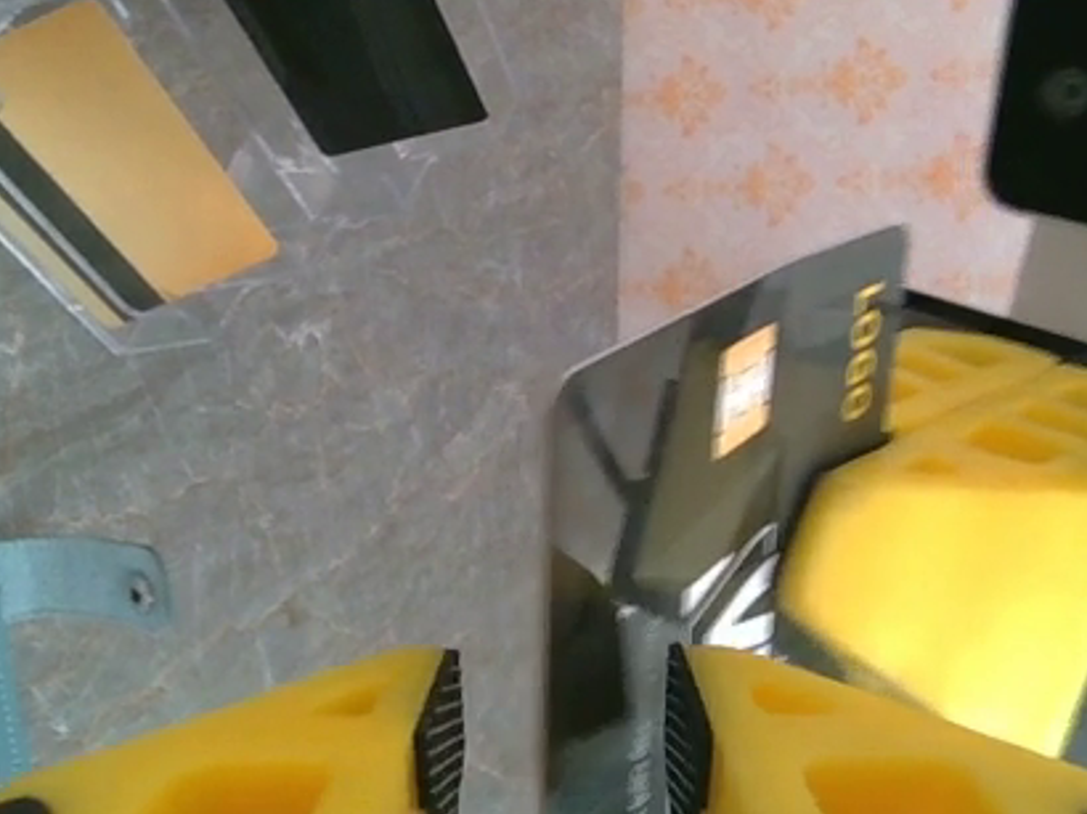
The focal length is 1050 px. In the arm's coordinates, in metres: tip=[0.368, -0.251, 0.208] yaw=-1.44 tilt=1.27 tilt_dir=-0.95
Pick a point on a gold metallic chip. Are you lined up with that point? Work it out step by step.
Gold metallic chip: at (746, 391)
Spot straight below the gripper: (562, 693)
Gap right in the image ≈ 0.005 m
Gap up in the image ≈ 0.027 m
Image right, in the arm's axes = (cos(yaw), sin(yaw)) = (cos(-1.44), sin(-1.44)) = (0.130, -0.991)
Image up, in the arm's axes = (-sin(yaw), cos(yaw)) = (0.991, 0.130)
Move = gap right × image right + gap up × image up = 0.005 × (0.130, -0.991) + 0.027 × (0.991, 0.130) = (0.027, -0.001) m
Goal = tip + move = (0.368, -0.251) + (0.027, -0.001) = (0.395, -0.252) m
Distance to move = √(0.027² + (-0.001)²) = 0.027 m
Lined up (within 0.02 m)? 0.027 ≥ 0.02, so no
